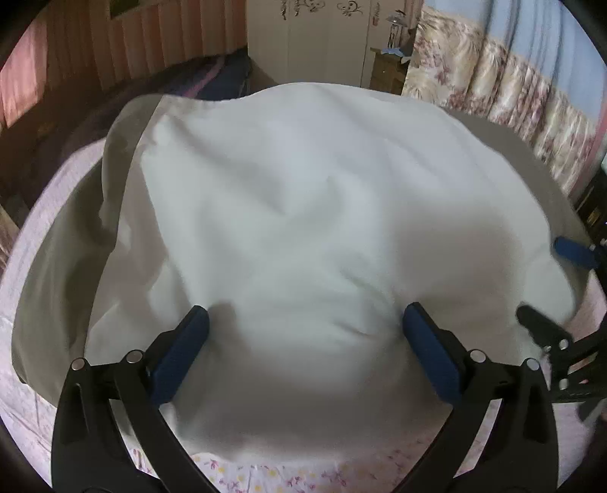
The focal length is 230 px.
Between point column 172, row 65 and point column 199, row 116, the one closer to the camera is point column 199, row 116.
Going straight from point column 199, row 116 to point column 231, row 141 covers 0.073m.
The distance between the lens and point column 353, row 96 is 0.205m.
